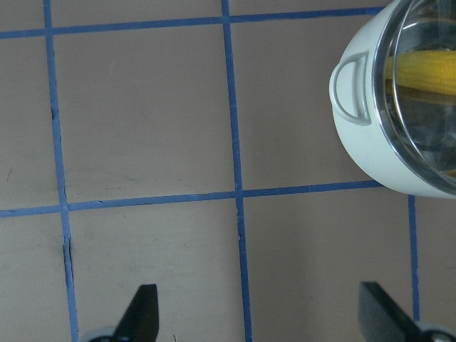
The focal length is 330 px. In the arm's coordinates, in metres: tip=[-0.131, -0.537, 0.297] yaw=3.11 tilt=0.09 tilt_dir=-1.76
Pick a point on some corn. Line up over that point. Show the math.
Corn: at (423, 70)
Going straight down, the gripper lands at: (236, 210)
Error right in the picture ≈ 0.206 m
Error up in the picture ≈ 0.166 m
Picture right, in the arm's axes = (cos(yaw), sin(yaw)) = (cos(3.11), sin(3.11)) = (-1.000, 0.032)
Picture up, in the arm's axes = (-sin(yaw), cos(yaw)) = (-0.032, -1.000)
Move = error right · picture right + error up · picture up = 0.206 · (-1.000, 0.032) + 0.166 · (-0.032, -1.000) = (-0.211, -0.159) m
Goal = tip + move = (-0.131, -0.537) + (-0.211, -0.159) = (-0.342, -0.696) m
Length of the move = √((-0.211)² + (-0.159)²) = 0.264 m
Lined up to begin with (within 0.02 m)? 0.264 ≥ 0.02, so no
